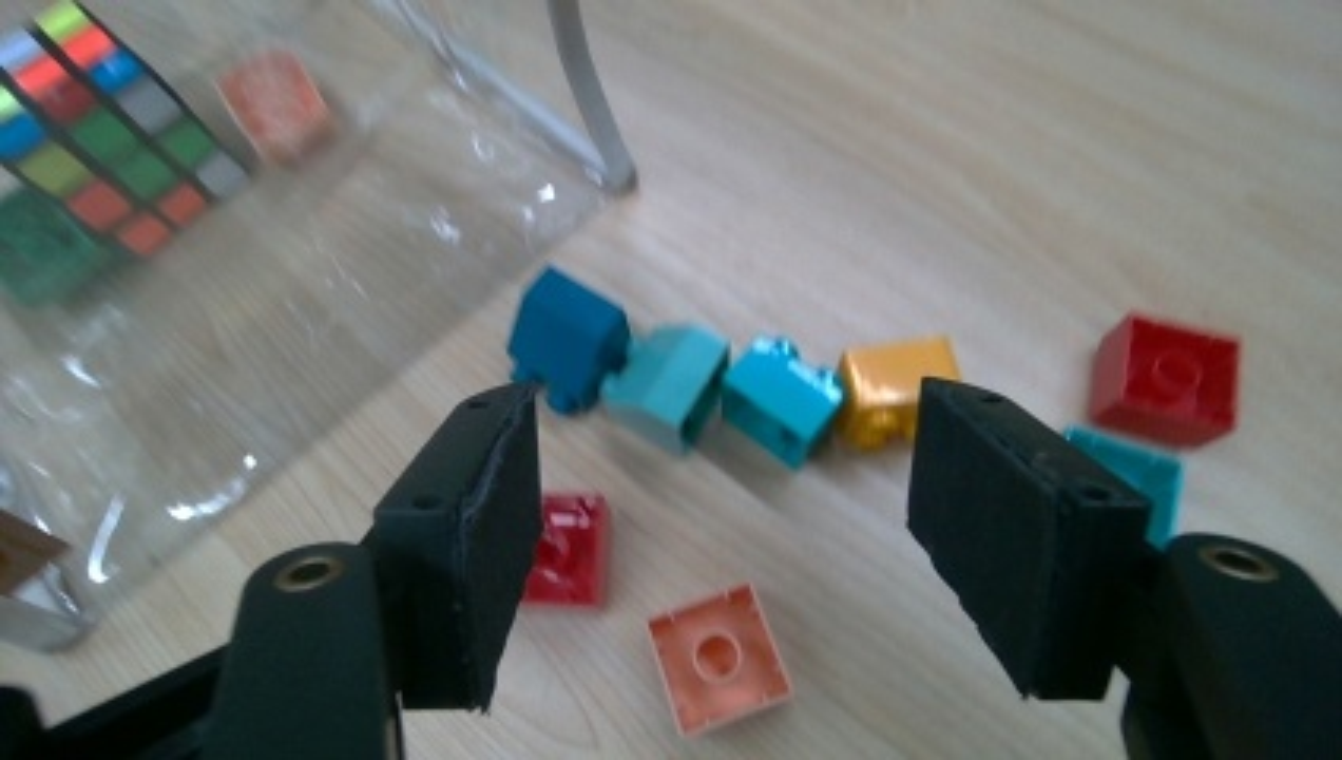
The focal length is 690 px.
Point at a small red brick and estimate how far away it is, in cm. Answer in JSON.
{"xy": [568, 546], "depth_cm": 19.5}
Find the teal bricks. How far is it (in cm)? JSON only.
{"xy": [780, 397], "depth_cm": 19.7}
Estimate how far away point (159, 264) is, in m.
0.269
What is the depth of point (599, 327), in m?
0.210
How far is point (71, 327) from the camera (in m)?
0.260
